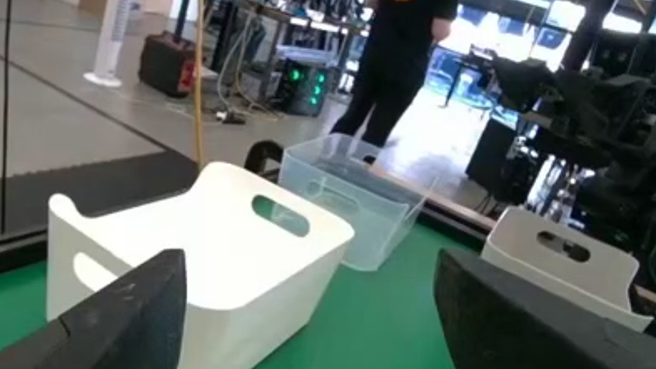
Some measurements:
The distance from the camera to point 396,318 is 49.0 centimeters.
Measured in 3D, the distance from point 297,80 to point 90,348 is 429.9 centimeters.
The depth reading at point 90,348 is 6.3 centimeters.
